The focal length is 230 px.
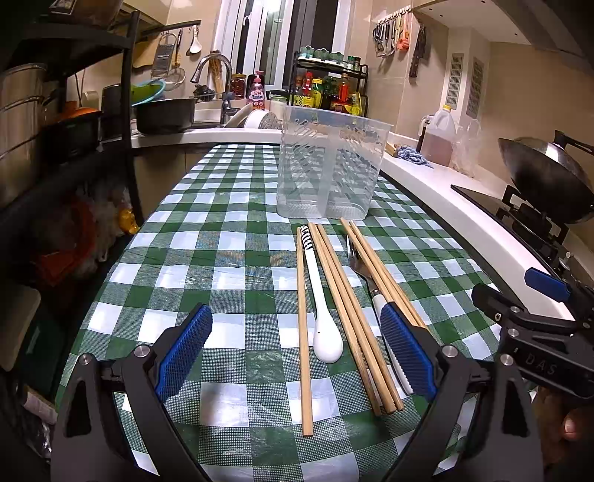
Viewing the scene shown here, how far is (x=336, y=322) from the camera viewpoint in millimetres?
180

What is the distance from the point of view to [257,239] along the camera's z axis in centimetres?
26.7

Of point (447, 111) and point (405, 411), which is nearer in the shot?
point (405, 411)

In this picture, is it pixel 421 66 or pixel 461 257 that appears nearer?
pixel 461 257

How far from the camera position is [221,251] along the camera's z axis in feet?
0.786

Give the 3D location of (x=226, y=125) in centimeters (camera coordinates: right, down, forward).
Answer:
(-29.7, -48.5, 83.5)

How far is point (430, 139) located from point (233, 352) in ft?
3.020

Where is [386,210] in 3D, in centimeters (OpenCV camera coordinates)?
(15.9, -5.5, 38.6)

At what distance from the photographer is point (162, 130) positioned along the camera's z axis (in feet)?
1.896

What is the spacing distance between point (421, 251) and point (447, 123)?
28.51 inches

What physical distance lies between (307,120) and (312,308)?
21.3 centimetres

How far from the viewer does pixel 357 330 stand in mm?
170

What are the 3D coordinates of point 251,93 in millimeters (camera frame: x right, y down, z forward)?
(-241, -777, 1002)

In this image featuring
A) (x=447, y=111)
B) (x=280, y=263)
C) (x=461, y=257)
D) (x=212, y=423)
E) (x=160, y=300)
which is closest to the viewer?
(x=212, y=423)

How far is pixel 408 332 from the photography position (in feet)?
0.266

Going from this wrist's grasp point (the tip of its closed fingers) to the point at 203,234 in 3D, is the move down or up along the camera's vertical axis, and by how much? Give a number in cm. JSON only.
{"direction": "up", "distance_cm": 4.2}

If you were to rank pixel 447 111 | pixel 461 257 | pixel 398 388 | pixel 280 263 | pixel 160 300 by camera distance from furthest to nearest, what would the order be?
pixel 447 111
pixel 461 257
pixel 280 263
pixel 160 300
pixel 398 388

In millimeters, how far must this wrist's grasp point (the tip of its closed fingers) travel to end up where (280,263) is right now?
109

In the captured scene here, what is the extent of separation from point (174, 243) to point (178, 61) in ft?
4.246

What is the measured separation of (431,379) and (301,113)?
275 mm

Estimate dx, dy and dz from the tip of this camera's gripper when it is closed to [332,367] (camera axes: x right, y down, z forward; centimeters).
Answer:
(2.5, 5.7, 1.5)

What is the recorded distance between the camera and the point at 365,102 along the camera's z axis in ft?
3.327

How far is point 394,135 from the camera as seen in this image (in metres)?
0.842

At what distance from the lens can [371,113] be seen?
101.3 centimetres

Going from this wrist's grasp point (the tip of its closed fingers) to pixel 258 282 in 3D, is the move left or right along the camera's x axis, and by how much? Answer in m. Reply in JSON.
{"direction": "left", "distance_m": 0.037}

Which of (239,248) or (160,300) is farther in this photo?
(239,248)

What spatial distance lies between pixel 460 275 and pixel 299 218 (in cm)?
24.4
